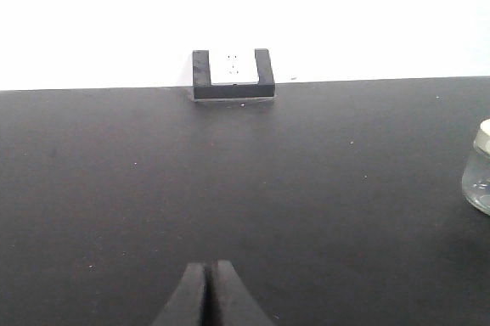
lateral correction for the lid located at <483, 136>: Right
end effector approach distance the lid located at <483, 136>: 27.6 centimetres
